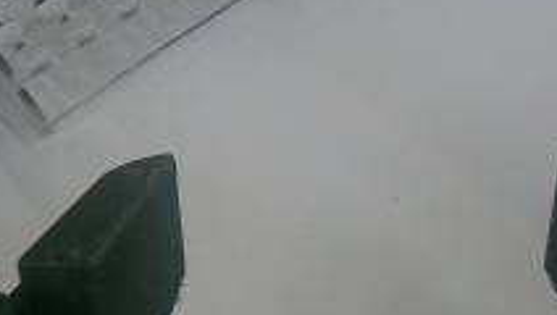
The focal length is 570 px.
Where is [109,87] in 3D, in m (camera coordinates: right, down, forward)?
(-0.081, -0.033, 0.286)

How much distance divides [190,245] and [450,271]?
3.80 inches

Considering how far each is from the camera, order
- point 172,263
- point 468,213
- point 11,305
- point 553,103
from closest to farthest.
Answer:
point 11,305 < point 172,263 < point 468,213 < point 553,103

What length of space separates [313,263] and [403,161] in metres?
0.057

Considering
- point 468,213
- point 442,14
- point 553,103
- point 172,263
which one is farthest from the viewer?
point 442,14

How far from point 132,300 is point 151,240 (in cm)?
1.1

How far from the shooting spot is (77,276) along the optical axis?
0.070 m

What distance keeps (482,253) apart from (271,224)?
0.256 feet

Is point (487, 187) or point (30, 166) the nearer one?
point (487, 187)

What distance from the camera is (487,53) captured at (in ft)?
0.847

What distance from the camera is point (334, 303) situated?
0.628 feet

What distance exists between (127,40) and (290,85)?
0.083m

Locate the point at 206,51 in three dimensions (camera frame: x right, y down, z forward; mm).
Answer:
(-35, -52, 292)

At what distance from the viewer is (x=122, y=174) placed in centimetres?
9.5

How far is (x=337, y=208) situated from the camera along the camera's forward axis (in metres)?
0.217

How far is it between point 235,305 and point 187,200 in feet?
0.173

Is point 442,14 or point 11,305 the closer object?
point 11,305

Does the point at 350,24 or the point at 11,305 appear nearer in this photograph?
the point at 11,305

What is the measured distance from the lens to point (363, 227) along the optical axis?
209 mm

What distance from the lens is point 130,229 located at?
0.080 meters

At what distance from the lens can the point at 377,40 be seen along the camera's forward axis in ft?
0.910

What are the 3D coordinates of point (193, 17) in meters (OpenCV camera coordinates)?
(-0.044, -0.073, 0.309)

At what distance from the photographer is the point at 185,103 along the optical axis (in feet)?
0.886
